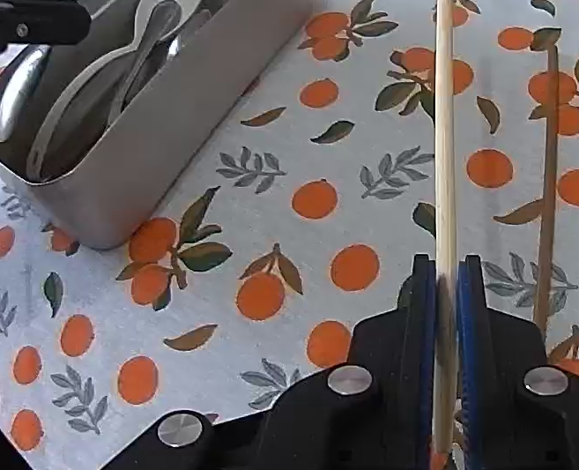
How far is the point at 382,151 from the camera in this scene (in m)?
0.25

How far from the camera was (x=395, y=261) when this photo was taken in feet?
0.72

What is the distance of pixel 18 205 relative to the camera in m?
0.30

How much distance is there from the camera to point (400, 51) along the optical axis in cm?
28.4

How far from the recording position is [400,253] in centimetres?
22.2

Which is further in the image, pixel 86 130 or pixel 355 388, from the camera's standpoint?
pixel 86 130

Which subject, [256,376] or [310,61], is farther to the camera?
[310,61]

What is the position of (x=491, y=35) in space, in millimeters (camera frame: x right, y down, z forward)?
(111, -112, 275)

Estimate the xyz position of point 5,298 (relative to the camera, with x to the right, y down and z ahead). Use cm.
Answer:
(-15.7, 4.0, 26.7)

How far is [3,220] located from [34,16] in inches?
5.46

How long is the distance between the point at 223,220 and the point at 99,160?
0.211 ft

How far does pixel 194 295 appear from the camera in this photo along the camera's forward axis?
23.9 cm

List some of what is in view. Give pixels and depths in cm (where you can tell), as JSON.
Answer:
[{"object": "pale chopstick", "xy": [446, 93]}, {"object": "brown chopstick", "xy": [548, 182], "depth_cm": 21.8}]

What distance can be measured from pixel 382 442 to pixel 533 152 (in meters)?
0.19

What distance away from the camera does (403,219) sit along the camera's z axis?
22.9 centimetres

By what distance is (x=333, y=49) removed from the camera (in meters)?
0.30

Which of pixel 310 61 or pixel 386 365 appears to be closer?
pixel 386 365

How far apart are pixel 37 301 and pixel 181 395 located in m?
0.10
